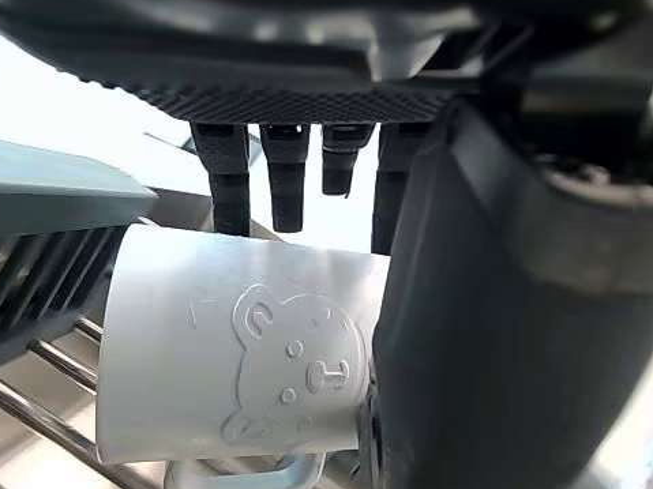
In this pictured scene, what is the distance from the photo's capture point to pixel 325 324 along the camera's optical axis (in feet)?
0.324

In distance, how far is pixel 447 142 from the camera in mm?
55

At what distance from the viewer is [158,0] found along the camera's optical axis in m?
0.045

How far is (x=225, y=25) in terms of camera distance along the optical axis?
4.8 centimetres

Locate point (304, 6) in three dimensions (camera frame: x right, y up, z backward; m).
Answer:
(-0.002, 0.027, -0.045)

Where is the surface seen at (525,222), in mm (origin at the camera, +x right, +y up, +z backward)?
(22, 3, -47)

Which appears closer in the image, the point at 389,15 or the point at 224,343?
the point at 389,15

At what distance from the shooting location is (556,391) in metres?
0.054

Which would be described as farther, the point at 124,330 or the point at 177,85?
the point at 124,330

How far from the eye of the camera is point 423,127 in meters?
0.097

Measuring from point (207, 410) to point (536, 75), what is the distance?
9.1 centimetres

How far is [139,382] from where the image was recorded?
3.51 inches

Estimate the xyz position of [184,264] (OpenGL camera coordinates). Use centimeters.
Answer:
(-3.6, -0.5, -10.3)

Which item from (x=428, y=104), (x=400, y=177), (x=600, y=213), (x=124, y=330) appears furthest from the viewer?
(x=400, y=177)

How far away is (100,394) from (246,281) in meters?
0.041

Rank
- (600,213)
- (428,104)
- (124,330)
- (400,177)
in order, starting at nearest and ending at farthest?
(600,213) < (428,104) < (124,330) < (400,177)

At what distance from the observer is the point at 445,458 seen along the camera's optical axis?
2.53 inches

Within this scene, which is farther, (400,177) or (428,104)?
(400,177)

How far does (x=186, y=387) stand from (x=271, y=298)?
1.11 inches

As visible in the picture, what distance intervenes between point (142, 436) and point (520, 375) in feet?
0.277

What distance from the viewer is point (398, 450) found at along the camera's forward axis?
71mm

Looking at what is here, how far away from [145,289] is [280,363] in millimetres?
36

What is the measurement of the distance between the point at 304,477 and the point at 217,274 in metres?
0.064
